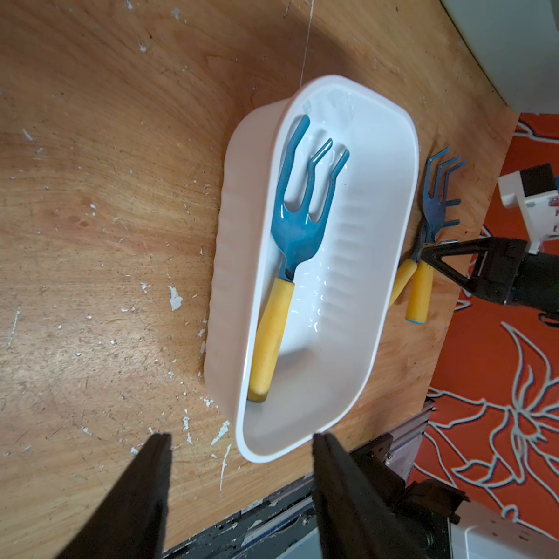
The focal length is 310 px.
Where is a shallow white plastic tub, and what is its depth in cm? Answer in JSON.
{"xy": [346, 280], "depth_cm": 30.4}
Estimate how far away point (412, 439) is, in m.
0.678
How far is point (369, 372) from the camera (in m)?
0.294
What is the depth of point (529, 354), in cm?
59.8
